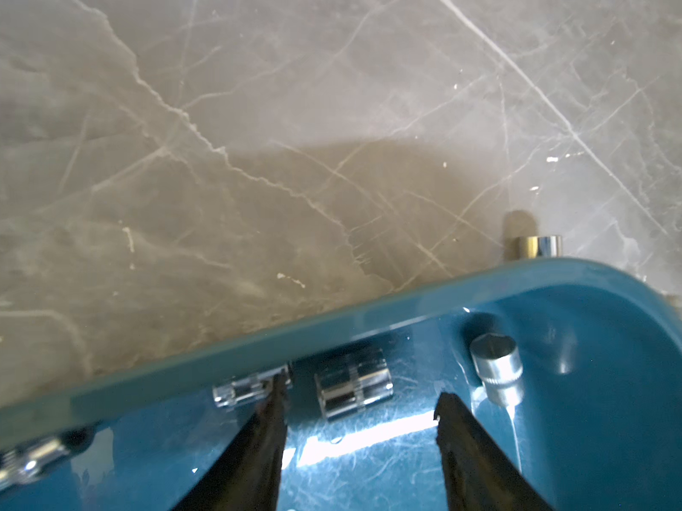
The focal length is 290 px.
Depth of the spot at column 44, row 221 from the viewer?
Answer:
10.5 centimeters
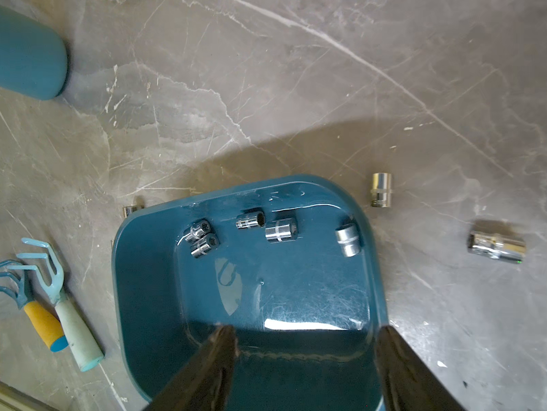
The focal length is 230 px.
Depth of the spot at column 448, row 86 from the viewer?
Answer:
16.7 centimeters
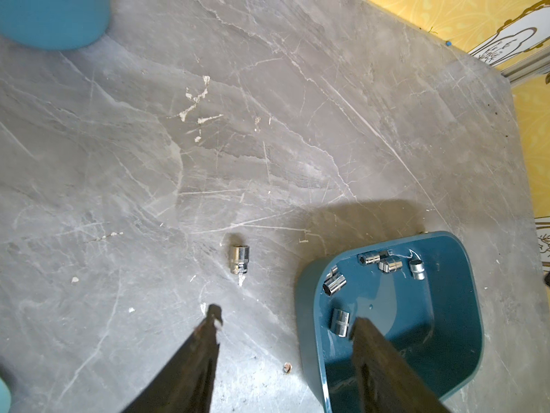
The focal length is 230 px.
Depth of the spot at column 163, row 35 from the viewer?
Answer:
24.7 centimeters
